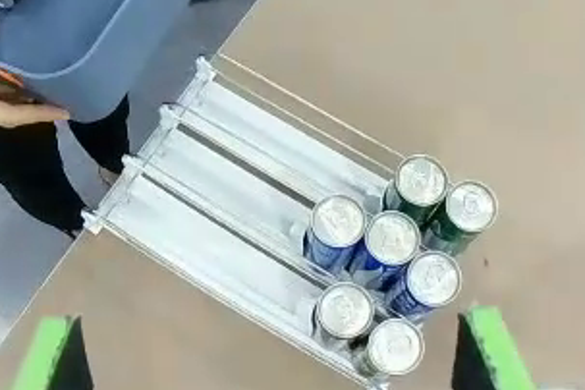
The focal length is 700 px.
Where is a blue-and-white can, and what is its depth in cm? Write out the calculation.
Pixel: (336, 224)
Edge pixels: (312, 221), (357, 243)
Size in pixels = √((357 - 312)² + (243 - 221)²) = 50 px
Physical size ≈ 4.7 cm
Depth = focal length × physical size / size in pixels = 700 × 4.7 / 50 = 65.8 cm
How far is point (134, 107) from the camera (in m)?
1.842
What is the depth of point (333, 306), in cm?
61.7
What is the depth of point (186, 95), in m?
0.834
